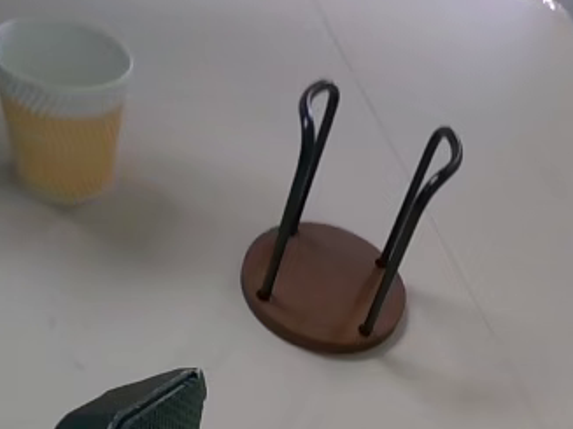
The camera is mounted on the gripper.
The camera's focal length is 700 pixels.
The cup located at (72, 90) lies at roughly 35.6 centimetres from the camera.
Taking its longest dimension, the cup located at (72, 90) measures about 9.8 centimetres.
